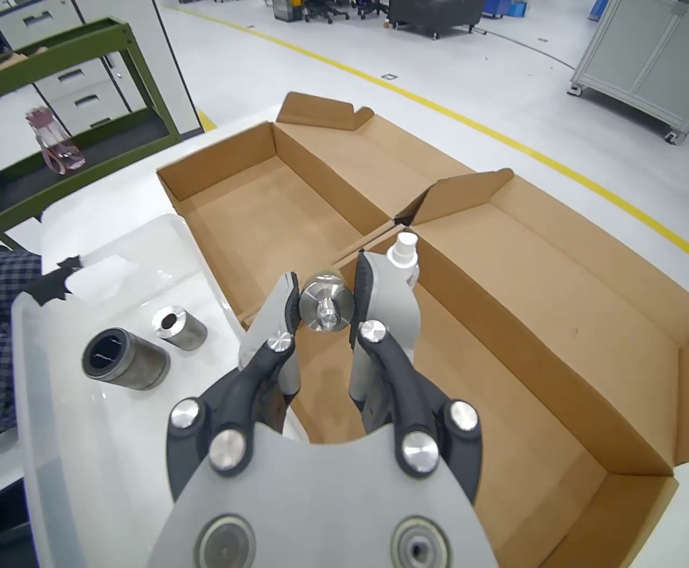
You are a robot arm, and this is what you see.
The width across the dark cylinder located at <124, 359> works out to 5.4 centimeters.
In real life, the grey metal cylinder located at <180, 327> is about 6.1 centimeters long.
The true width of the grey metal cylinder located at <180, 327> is 3.7 centimeters.
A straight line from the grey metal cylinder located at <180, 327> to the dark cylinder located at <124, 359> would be 5.5 centimeters long.
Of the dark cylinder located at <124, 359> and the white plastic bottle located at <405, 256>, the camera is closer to the white plastic bottle.
